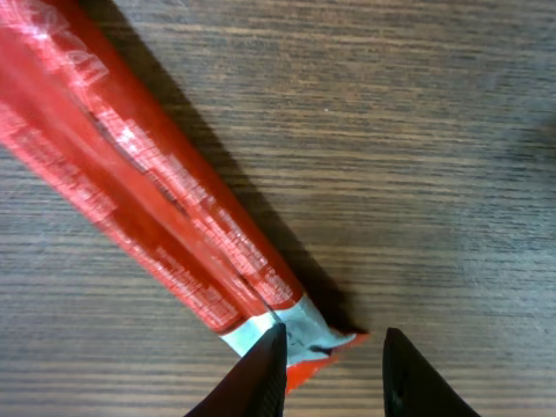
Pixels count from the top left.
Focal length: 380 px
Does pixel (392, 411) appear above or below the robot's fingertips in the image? Below.
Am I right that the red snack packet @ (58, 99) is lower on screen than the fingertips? No.
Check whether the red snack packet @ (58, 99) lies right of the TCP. No.
